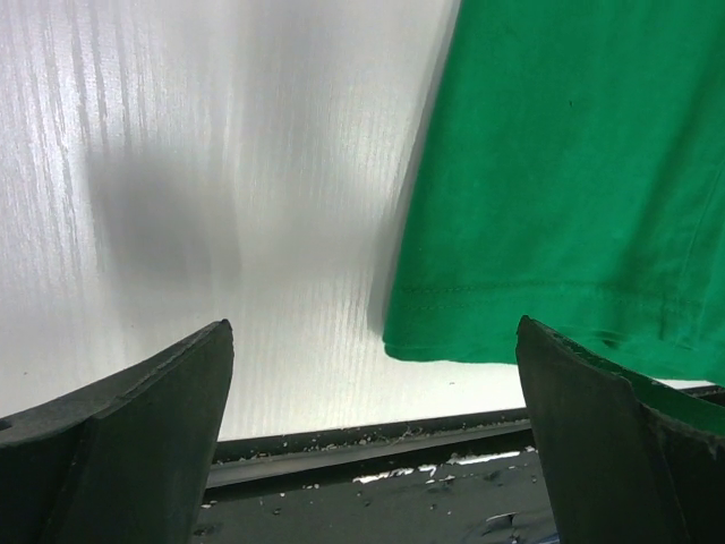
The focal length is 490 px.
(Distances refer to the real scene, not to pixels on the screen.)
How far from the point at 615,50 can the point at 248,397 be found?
18.0 centimetres

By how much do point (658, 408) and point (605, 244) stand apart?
13.1cm

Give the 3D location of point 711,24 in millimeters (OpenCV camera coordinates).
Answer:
(129, -91, 174)

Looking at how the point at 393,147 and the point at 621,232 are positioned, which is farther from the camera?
the point at 621,232

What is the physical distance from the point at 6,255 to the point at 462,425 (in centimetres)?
17.7

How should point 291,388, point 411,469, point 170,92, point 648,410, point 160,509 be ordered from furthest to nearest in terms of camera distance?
point 411,469 > point 291,388 > point 170,92 > point 160,509 > point 648,410

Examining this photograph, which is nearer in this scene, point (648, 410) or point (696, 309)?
point (648, 410)

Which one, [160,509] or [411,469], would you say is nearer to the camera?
[160,509]

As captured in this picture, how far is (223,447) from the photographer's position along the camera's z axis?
184 mm

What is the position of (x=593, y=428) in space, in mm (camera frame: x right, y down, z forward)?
(46, 31, 95)

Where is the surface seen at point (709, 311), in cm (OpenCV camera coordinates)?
(16.6, 1.9, 22.7)

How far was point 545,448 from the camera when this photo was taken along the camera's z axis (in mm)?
122

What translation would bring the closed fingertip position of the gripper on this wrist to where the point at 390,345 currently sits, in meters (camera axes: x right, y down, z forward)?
(0.006, 0.008, 0.034)

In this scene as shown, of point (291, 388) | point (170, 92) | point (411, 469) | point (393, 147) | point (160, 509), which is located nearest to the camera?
point (160, 509)

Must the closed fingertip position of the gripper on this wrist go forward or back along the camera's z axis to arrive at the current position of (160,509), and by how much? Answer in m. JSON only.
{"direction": "back", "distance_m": 0.050}

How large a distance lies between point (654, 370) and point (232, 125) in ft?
0.72

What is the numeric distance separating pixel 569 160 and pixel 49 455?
17.6cm

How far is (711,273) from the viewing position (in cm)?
21.8

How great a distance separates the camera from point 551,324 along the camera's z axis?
20.3cm

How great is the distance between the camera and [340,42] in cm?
14.6

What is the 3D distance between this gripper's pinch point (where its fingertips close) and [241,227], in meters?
0.05

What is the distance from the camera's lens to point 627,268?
20.3cm

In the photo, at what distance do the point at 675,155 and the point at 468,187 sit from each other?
9.2cm

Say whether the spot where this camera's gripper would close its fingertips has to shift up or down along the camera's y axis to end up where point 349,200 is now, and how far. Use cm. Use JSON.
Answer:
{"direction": "up", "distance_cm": 4.3}

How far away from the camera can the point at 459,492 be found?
0.741 feet

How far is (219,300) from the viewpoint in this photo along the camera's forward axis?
0.536 ft

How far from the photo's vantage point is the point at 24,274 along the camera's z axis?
0.14 m
